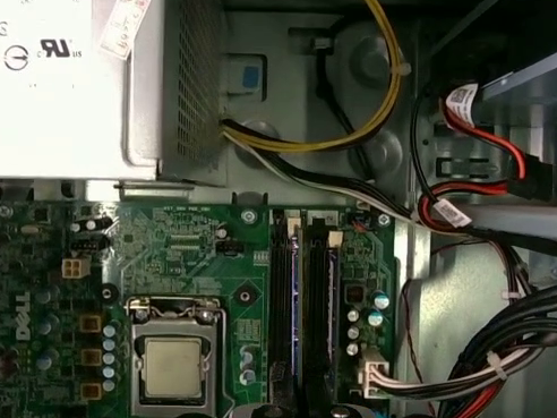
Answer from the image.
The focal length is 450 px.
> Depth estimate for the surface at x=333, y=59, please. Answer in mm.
The surface at x=333, y=59 sits about 250 millimeters away.
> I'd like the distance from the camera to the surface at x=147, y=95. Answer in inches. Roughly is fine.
4 inches or so.
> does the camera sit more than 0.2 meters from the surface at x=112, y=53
Nope
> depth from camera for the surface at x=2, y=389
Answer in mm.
Approximately 242 millimeters.
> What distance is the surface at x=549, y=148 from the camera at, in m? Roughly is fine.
I'd say 0.25 meters.
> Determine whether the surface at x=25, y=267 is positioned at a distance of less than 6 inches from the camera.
Nope
